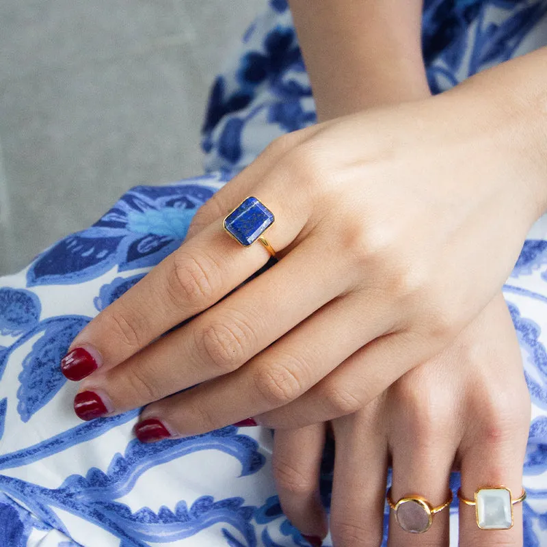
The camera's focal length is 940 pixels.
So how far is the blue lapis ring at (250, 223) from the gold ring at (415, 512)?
roughly 4.5 inches
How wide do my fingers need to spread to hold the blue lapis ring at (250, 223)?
roughly 0.7 inches
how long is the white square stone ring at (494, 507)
roughly 0.8 inches
